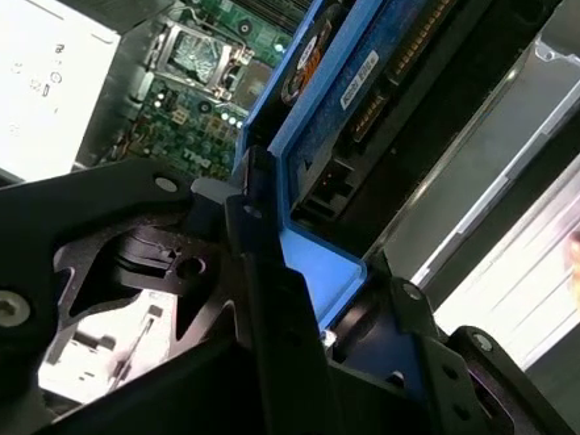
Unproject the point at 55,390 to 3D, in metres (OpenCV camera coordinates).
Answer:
(-0.300, 0.222, 0.643)

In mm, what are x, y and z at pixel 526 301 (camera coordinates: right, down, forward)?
(256, 91, 566)

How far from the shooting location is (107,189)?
0.098 meters

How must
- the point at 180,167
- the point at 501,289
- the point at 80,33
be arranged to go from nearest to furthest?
the point at 80,33 < the point at 180,167 < the point at 501,289

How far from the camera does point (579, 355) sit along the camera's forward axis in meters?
1.667

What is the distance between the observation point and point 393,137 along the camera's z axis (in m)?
0.130

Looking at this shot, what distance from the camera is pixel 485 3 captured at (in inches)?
4.53

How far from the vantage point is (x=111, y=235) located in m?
0.093

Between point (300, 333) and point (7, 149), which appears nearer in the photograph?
point (300, 333)

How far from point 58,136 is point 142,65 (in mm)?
122

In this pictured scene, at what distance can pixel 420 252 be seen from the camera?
0.377 m

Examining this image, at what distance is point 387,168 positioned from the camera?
0.437ft

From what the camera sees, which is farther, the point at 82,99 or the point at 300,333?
the point at 82,99

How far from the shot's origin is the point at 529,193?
1.037 ft

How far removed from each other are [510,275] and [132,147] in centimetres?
40.2

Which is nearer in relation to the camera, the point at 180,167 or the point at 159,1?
the point at 159,1

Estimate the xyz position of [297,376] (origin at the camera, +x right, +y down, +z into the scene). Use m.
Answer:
(0.001, 0.023, 0.076)

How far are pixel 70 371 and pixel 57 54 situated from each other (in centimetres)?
45.6

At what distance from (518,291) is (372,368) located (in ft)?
1.651

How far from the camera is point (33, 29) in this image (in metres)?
0.287

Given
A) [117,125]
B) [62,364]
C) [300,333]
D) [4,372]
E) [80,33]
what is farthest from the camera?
[62,364]

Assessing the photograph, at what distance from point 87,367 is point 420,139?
1.885ft

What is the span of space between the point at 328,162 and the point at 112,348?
532 millimetres
